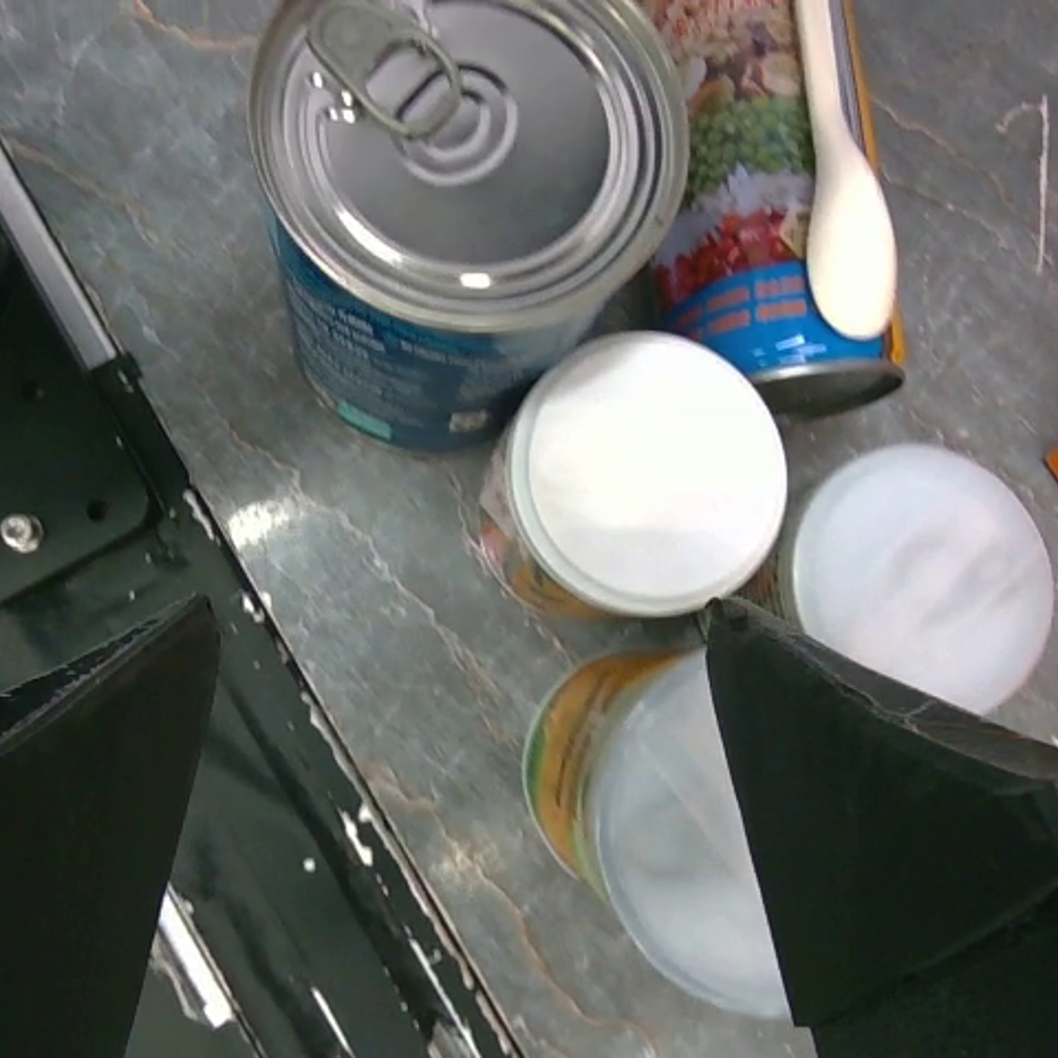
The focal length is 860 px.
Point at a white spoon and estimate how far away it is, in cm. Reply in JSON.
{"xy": [849, 232], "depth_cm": 21.2}
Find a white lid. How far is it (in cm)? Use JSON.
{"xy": [649, 472], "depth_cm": 19.6}
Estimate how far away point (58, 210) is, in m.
0.263
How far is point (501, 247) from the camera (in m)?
0.164
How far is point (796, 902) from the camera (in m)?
0.112
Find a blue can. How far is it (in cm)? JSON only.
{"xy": [466, 208], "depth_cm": 16.5}
